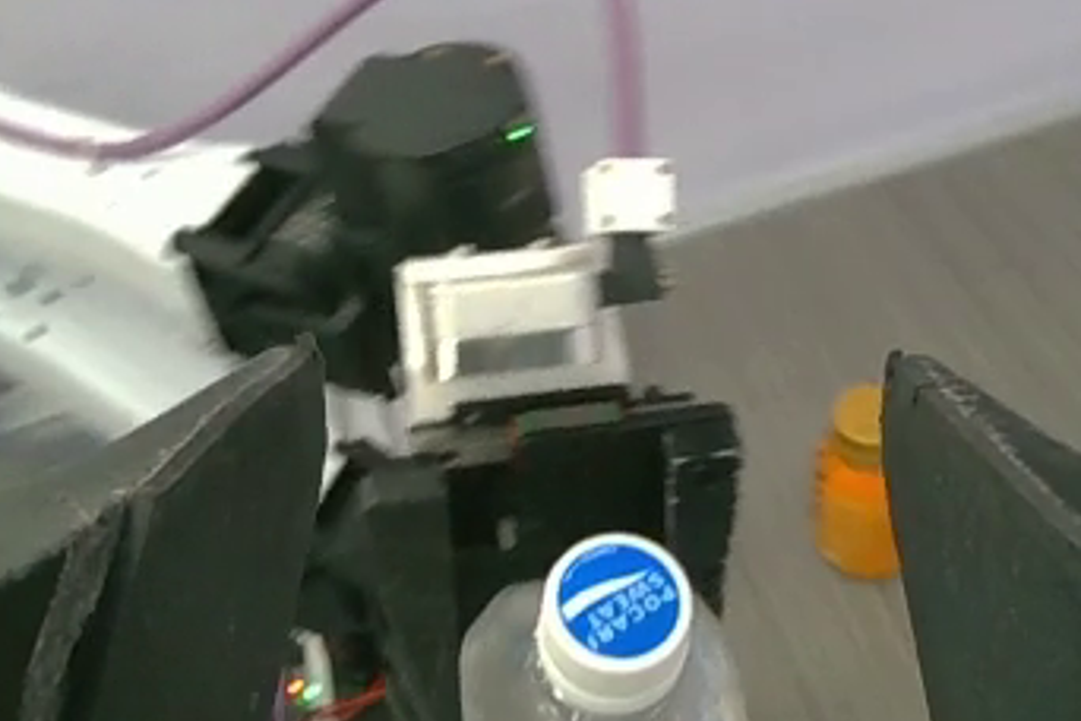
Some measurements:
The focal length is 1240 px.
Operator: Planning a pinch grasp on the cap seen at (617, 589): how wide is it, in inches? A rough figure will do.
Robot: Best guess: 1 in.
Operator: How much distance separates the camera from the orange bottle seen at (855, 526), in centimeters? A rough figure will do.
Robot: It's roughly 66 cm from the lens.
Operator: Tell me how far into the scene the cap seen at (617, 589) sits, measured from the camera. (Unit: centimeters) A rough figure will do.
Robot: I'd say 24 cm.
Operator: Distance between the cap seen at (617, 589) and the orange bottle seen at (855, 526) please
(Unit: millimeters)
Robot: Roughly 451 mm.
